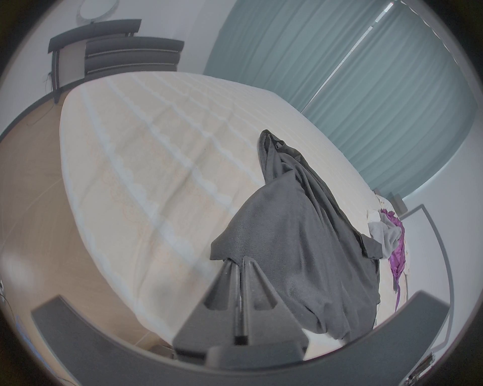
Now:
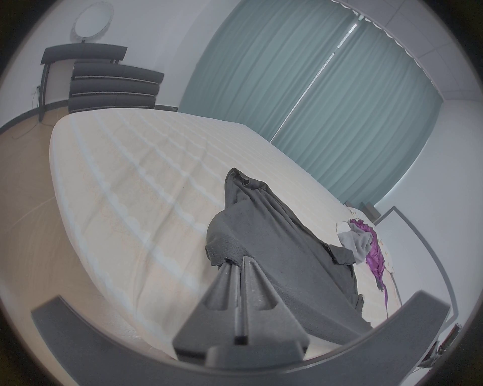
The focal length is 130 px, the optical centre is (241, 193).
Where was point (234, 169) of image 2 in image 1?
[266, 131]
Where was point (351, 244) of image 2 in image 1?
[380, 237]
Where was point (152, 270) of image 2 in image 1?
[158, 253]
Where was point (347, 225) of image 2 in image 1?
[378, 214]
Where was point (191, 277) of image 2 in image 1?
[207, 264]
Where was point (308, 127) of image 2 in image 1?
[343, 101]
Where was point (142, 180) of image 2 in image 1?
[154, 140]
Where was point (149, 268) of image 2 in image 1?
[154, 250]
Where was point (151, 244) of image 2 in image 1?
[159, 218]
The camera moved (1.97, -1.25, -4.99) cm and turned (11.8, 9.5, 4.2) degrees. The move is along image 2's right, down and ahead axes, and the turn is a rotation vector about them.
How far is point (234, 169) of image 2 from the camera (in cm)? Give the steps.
Same point in image 1: (266, 131)
Lens distortion: small
With the camera's turn undone = (266, 131) rotated by (-11.8, -9.5, -4.2) degrees = (240, 161)
Disparity in y = 161 - 169 = -8 px, too small to triangulate
Depth: about 36.9 cm
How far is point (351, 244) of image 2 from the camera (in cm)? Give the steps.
Same point in image 1: (380, 237)
Lens distortion: too large to triangulate
Depth: about 43.8 cm
